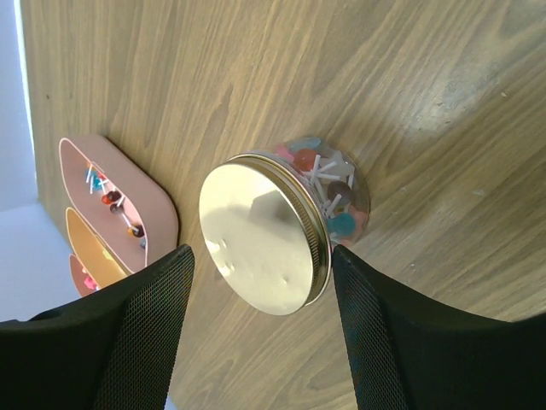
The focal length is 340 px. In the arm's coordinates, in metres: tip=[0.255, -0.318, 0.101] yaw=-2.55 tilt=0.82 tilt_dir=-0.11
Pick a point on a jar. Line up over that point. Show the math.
Jar: at (277, 207)
Going straight down, the gripper lands at: (267, 247)
Gap right in the image ~ 0.006 m
Gap up in the image ~ 0.021 m
Image right, in the arm's axes = (cos(yaw), sin(yaw)) = (cos(-2.55), sin(-2.55)) = (-0.830, -0.558)
Image up, in the arm's axes = (-sin(yaw), cos(yaw)) = (0.558, -0.830)
Move = gap right * image right + gap up * image up = 0.006 * (-0.830, -0.558) + 0.021 * (0.558, -0.830) = (0.007, -0.021) m
Goal = tip + move = (0.255, -0.318) + (0.007, -0.021) = (0.262, -0.339) m
Length of the move = sqrt(0.007**2 + (-0.021)**2) = 0.022 m
Lined up to begin with (within 0.02 m)? 0.022 >= 0.02, so no
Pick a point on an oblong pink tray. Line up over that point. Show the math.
Oblong pink tray: at (148, 202)
Going straight down, the gripper lands at: (267, 247)
Gap right in the image ~ -0.201 m
Gap up in the image ~ -0.042 m (as if seen from straight overhead; perspective puts the point's pixel above the landing spot)
Image right, in the arm's axes = (cos(yaw), sin(yaw)) = (cos(-2.55), sin(-2.55)) = (-0.830, -0.558)
Image up, in the arm's axes = (-sin(yaw), cos(yaw)) = (0.558, -0.830)
Move = gap right * image right + gap up * image up = -0.201 * (-0.830, -0.558) + (-0.042) * (0.558, -0.830) = (0.143, 0.147) m
Goal = tip + move = (0.255, -0.318) + (0.143, 0.147) = (0.398, -0.171) m
Length of the move = sqrt(0.143**2 + 0.147**2) = 0.205 m
Lined up to begin with (within 0.02 m)? 0.205 >= 0.02, so no
